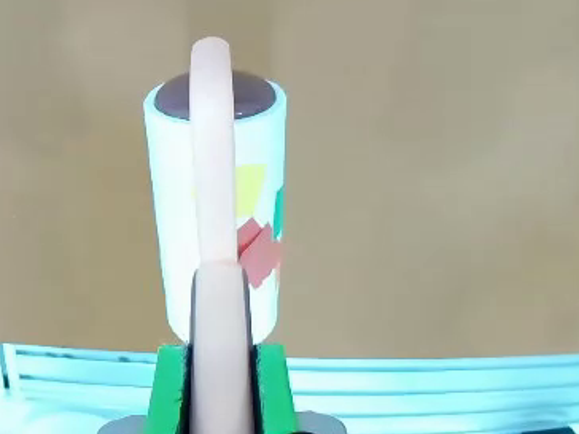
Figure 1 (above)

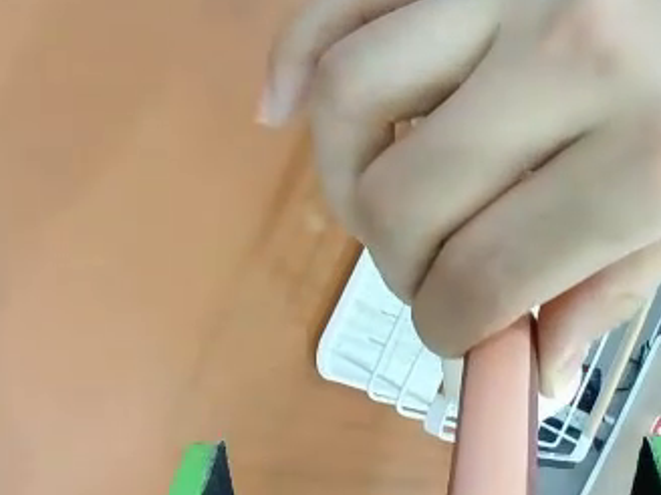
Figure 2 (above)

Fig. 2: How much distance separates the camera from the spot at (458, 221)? 17.3 centimeters, roughly.
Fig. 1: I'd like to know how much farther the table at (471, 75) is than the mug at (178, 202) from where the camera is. 15.9 centimeters behind.
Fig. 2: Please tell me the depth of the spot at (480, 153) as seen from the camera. About 16.4 centimeters.
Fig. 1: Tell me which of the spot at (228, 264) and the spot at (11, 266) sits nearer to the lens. The nearer one is the spot at (228, 264).
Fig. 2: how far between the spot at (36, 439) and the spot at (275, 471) Straight line: 24.9 centimeters.
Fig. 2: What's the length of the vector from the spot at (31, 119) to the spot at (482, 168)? Around 29.0 centimeters, point to point.
